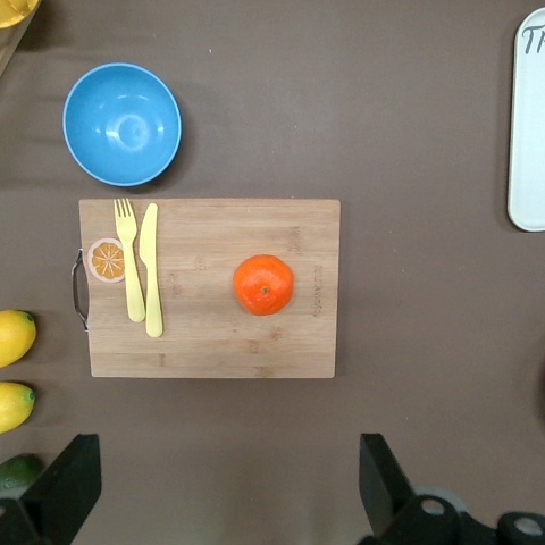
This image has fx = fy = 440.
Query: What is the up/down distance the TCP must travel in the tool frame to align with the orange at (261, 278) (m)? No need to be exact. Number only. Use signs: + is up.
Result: +0.03
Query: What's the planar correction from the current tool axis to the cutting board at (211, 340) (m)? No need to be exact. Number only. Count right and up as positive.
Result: -0.05, -0.06
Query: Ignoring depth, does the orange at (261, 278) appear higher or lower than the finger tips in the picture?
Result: higher
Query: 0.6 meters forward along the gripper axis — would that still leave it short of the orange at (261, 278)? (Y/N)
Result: N
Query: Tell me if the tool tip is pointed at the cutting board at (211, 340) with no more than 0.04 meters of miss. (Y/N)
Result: N
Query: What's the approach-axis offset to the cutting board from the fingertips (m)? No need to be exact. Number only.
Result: 0.42
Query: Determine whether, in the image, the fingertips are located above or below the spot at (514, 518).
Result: above
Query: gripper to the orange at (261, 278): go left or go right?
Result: right
